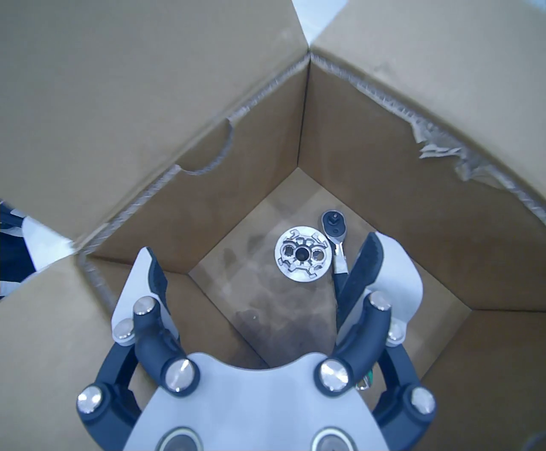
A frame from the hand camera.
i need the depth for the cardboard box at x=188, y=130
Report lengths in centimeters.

~13.8 centimeters

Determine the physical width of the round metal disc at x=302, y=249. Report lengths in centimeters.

~6.0 centimeters

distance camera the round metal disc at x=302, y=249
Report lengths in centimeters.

~22.1 centimeters

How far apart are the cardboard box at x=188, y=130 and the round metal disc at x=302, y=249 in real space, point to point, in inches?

~6.0 inches

